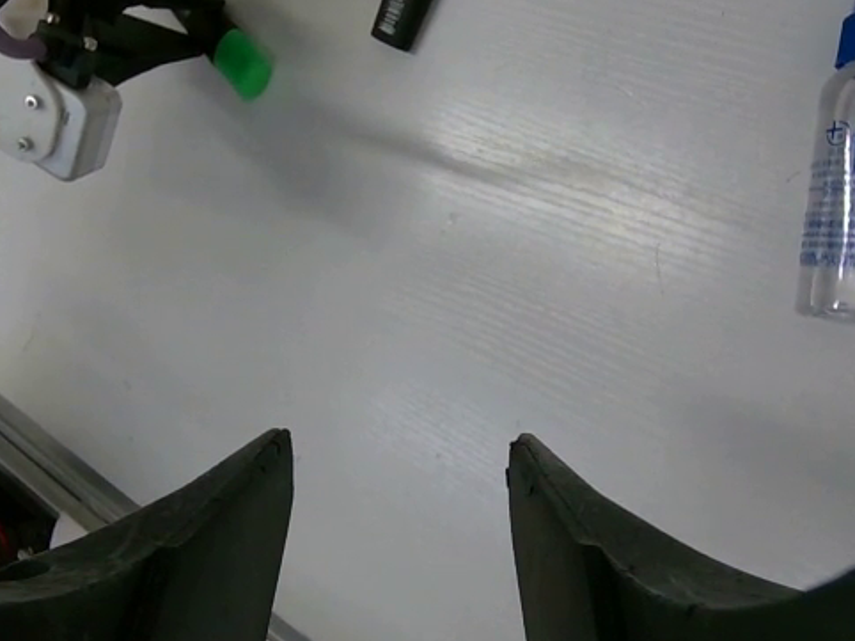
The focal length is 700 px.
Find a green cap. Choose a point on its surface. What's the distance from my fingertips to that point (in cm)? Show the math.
Where the fingertips would meet: at (398, 446), depth ≈ 14.9 cm
Green cap: at (238, 59), depth ≈ 39.6 cm
Forward = object depth - fingertip depth = 39.6 - 14.9 = 24.7 cm
Right of the fingertips ≈ -10.1 cm
Down from the fingertips ≈ -18.9 cm
Straight-line distance = √(forward² + right² + down²) = √(24.7² + (-10.1)² + (-18.9)²) = 32.7 cm
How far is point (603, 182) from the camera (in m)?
0.31
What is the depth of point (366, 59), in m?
0.37
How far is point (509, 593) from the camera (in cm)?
35.9
